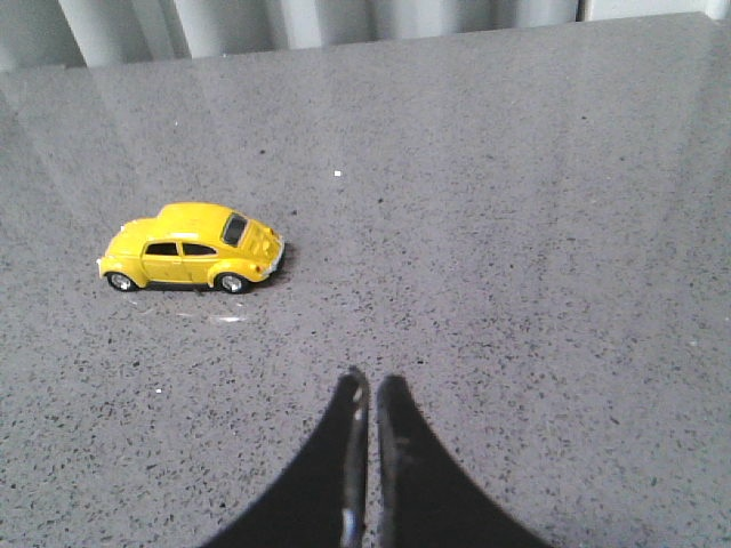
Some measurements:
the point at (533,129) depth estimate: 42.8 centimeters
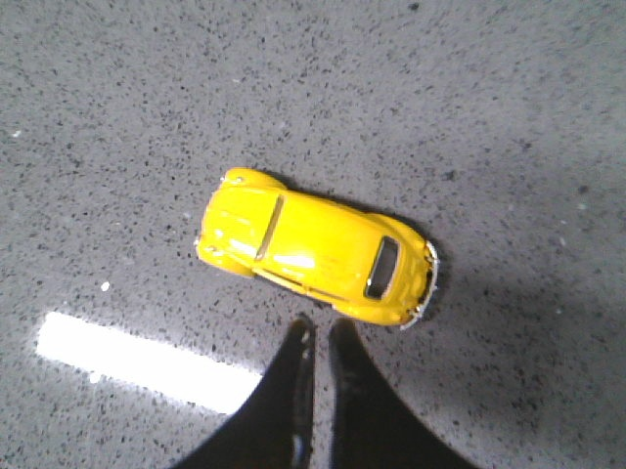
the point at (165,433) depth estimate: 22.5 centimeters
